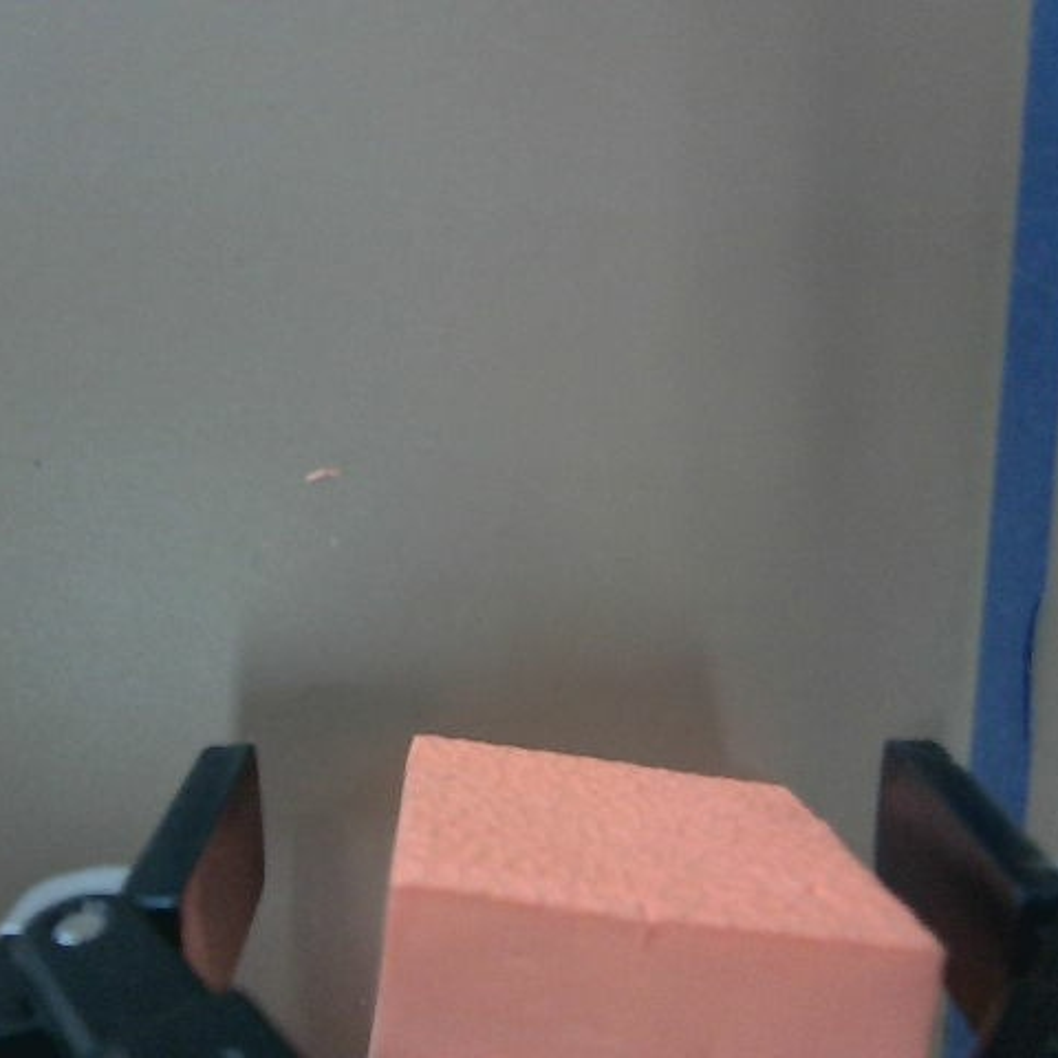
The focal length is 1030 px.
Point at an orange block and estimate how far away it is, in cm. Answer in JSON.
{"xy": [589, 909], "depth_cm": 10.6}
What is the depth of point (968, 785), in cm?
13.0
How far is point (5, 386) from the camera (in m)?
0.165
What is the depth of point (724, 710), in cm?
16.7
